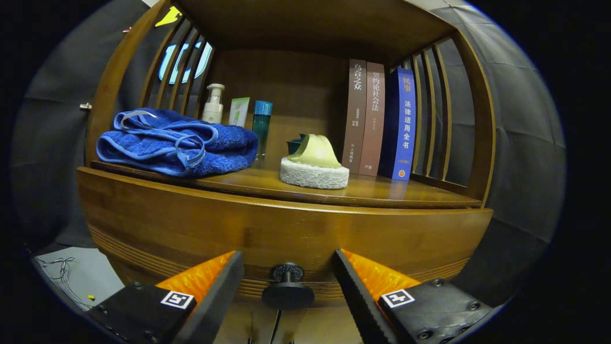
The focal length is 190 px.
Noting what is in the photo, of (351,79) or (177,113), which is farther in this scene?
(351,79)

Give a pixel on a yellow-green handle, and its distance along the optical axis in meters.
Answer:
(316, 151), 0.190 meters

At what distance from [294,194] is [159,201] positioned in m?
0.113

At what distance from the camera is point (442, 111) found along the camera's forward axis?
0.916 feet

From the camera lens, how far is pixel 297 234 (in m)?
0.136

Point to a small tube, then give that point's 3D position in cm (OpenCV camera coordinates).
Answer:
(239,111), at (-13.6, -14.8, 37.2)

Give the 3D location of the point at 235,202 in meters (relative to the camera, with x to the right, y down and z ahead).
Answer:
(-0.050, 0.025, 0.129)

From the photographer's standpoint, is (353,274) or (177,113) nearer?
(353,274)

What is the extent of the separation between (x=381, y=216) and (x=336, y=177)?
0.062 metres

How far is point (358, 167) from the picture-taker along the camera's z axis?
0.353 m

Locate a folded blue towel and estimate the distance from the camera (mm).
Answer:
[177,143], 125 mm

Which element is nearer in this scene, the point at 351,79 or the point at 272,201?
the point at 272,201

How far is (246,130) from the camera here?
25.3 cm

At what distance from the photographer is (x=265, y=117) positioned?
0.377 m

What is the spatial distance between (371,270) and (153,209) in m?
0.176

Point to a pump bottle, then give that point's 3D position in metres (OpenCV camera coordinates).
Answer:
[213,105], at (-0.193, -0.165, 0.355)

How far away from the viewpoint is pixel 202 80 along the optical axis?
0.406m

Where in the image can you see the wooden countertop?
(379,192)

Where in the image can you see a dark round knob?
(286, 286)

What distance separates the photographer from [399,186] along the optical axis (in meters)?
0.261

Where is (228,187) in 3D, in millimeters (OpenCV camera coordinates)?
(-62, 15, 148)

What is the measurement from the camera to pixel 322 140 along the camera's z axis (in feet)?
0.667

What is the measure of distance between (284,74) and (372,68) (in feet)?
0.801
